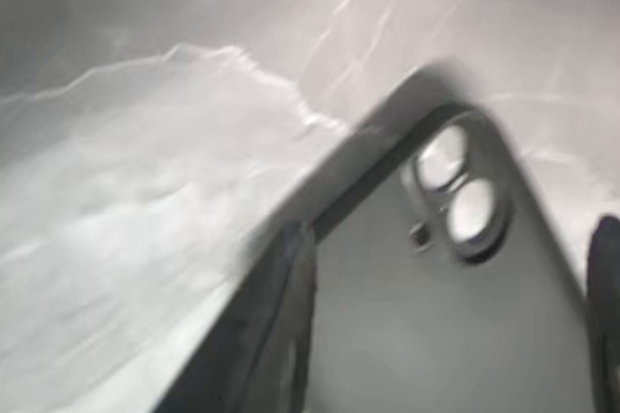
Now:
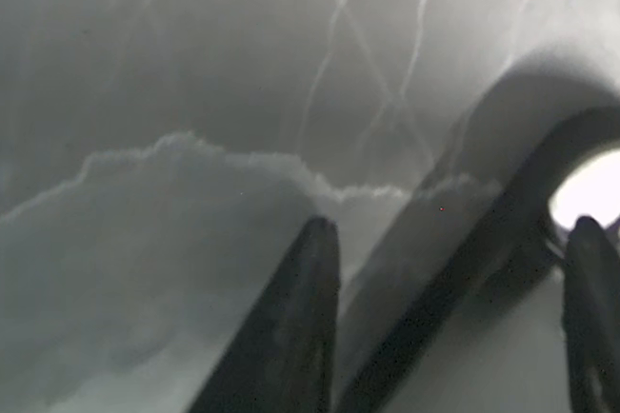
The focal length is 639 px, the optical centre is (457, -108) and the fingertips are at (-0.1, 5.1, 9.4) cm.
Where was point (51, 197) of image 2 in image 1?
[144, 63]
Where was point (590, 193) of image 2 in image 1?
[439, 161]
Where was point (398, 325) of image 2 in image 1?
[318, 216]
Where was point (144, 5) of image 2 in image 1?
out of view
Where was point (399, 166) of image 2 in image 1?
[347, 110]
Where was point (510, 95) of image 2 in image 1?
[414, 85]
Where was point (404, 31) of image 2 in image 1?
[370, 30]
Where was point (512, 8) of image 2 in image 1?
[427, 36]
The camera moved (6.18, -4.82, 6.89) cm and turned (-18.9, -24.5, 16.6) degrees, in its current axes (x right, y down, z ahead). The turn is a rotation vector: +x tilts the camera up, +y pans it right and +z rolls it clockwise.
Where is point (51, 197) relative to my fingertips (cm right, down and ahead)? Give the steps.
Same point in image 1: (144, 63)
Lens distortion: small
Without the rotation = (144, 63) rotated by (18.9, 24.5, -16.6) degrees = (468, -123)
Disparity in x = 468 - 51 = 417 px
Pixels from centre = 468 - 457 = 11 px
Depth = (focal length · move right - pixels from centre · move ahead) / disparity = (639 · 6.18 - 11 · 6.89) / 417 = (3949.02 - 75.79) / 417 = 3873.23 / 417 = 9.3 cm
Right of the camera ≈ -5.9 cm
Down from the camera ≈ 4.2 cm
From the fingertips = (right, down, depth) - fingertips = (-5.9, 4.2, 9.3) - (-0.1, 5.1, 9.4) = (-5.8, -0.9, -0.1) cm
Between the fingers? no
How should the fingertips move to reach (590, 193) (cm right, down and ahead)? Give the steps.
Same point in image 1: (439, 161)
Lens distortion: small
Without the rotation = (439, 161) rotated by (18.9, 24.5, -16.6) degrees = (767, -96)
Disparity in y = -96 - 193 = -289 px
Pixels from centre = -96 - (-108) = 12 px
Depth = (focal length · move down - pixels from centre · move ahead) / disparity = (639 · (-4.82) - 12 · 6.89) / (-289) = (-3079.98 - 82.68) / (-289) = -3162.66 / (-289) = 10.9 cm
Right of the camera ≈ 2.3 cm
Down from the camera ≈ 4.8 cm
From the fingertips = (right, down, depth) - fingertips = (2.3, 4.8, 10.9) - (-0.1, 5.1, 9.4) = (2.4, -0.3, 1.5) cm
Between the fingers? maybe
